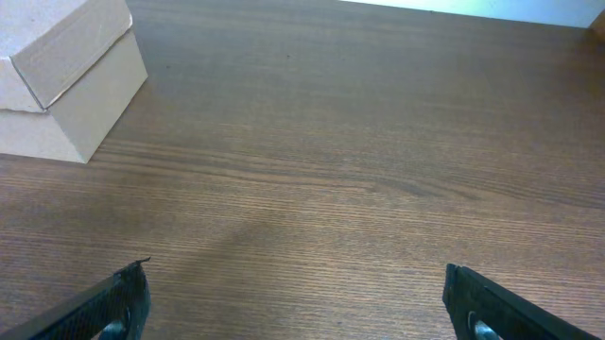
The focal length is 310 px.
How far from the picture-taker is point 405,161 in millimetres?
300

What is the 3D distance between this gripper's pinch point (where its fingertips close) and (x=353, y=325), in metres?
0.129

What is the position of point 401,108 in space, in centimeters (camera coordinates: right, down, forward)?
(11.8, -7.1, 35.5)

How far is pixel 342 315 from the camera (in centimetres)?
20.3

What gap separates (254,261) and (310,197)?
0.072 m

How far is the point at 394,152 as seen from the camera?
306mm

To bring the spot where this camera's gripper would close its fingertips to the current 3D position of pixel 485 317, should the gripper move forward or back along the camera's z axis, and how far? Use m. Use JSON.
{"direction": "back", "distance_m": 0.019}

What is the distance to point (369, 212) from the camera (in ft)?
0.846

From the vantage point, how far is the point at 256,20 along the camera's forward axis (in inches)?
18.25

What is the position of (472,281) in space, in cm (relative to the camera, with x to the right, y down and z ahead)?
(4.6, 3.0, 8.1)

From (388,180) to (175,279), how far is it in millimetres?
193

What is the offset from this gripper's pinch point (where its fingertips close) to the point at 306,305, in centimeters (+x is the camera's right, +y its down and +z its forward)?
(0.5, 5.7, 11.0)

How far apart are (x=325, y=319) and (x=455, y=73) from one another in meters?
0.372

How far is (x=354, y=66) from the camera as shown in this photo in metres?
0.403

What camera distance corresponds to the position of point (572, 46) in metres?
0.510

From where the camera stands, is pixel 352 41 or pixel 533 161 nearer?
pixel 533 161

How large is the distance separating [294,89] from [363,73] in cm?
10.0

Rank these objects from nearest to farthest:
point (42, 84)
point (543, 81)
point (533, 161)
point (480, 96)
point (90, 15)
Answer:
point (42, 84) < point (90, 15) < point (533, 161) < point (480, 96) < point (543, 81)

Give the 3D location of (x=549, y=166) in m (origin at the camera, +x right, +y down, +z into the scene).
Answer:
(0.260, -0.002, 0.316)

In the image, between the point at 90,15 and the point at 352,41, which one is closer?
the point at 90,15

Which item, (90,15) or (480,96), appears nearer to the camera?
(90,15)

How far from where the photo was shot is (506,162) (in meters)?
0.312

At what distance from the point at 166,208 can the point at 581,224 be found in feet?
1.177

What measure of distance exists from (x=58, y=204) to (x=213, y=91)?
0.181m

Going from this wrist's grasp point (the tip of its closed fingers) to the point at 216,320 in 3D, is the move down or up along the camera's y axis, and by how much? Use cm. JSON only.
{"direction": "down", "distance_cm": 6.2}

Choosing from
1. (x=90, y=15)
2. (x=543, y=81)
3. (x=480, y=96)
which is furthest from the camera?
(x=543, y=81)

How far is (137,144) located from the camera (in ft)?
0.922
